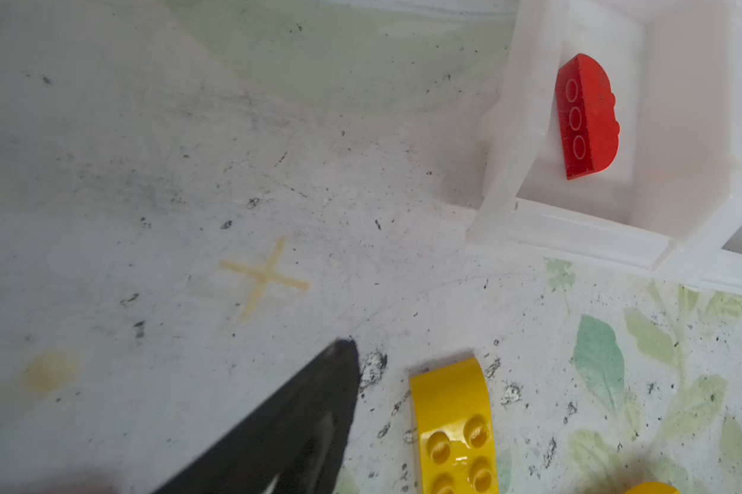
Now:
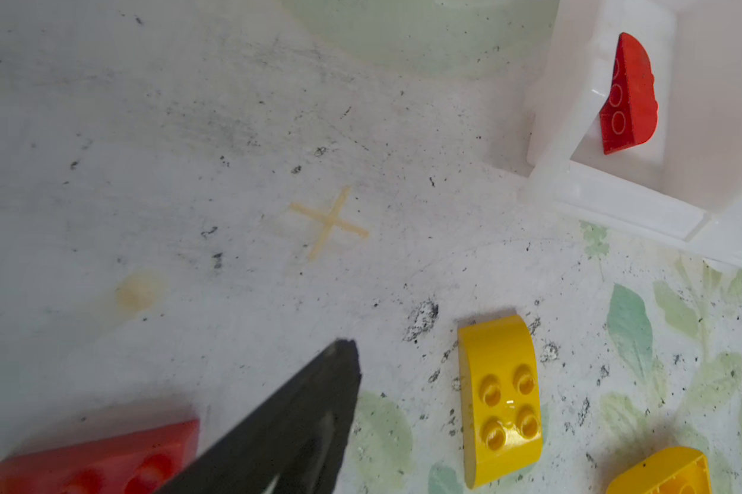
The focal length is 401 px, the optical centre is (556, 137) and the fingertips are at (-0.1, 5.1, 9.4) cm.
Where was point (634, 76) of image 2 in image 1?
[592, 99]
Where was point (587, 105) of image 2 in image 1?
[528, 145]
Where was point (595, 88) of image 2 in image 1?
[535, 126]
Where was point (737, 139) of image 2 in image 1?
[701, 161]
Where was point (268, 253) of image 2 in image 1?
[196, 316]
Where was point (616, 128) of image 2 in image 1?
[577, 152]
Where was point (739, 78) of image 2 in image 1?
[703, 95]
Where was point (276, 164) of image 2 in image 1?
[204, 221]
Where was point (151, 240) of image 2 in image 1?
[64, 314]
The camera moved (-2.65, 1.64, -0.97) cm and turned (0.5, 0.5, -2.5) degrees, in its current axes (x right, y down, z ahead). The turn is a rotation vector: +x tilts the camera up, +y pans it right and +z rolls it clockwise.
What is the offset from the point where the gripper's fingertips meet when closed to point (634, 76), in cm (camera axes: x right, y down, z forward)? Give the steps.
In image 1: (592, 99)
Lens distortion: small
Without the rotation = (592, 99) rotated by (-0.5, -0.5, 2.5) degrees = (590, 104)
Shift in x = 590 − 634 = -44 px
Pixels from centre = 590 − 556 = 34 px
Depth = (focal length × move right − pixels from centre × move ahead) / shift = (401 × (-2.65) − 34 × (-0.97)) / (-44) = (-1062.65 − (-32.98)) / (-44) = -1029.67 / (-44) = 23.4 cm
Right of the camera ≈ 4.6 cm
Down from the camera ≈ -3.3 cm
Offset = (right, down, depth) − fingertips = (4.6, -3.3, 23.4) − (-0.1, 5.1, 9.4) = (4.7, -8.4, 14.0) cm
Between the fingers? no
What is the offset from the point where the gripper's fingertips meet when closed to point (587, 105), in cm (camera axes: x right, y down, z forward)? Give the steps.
In image 1: (528, 145)
Lens distortion: small
Without the rotation = (528, 145) rotated by (-0.5, -0.5, 2.5) degrees = (524, 147)
Shift in x = 524 − 587 = -63 px
Pixels from centre = 524 − 556 = -32 px
Depth = (focal length × move right − pixels from centre × move ahead) / shift = (401 × (-2.65) − (-32) × (-0.97)) / (-63) = (-1062.65 − 31.04) / (-63) = -1093.69 / (-63) = 17.4 cm
Right of the camera = (x − centre x) × depth / focal length = (587 − 556) × 17.4 / 401 = 1.3 cm
Down from the camera = (y − centre y) × depth / focal length = (105 − 137) × 17.4 / 401 = -1.4 cm
Offset = (right, down, depth) − fingertips = (1.3, -1.4, 17.4) − (-0.1, 5.1, 9.4) = (1.4, -6.5, 8.0) cm
Between the fingers? no
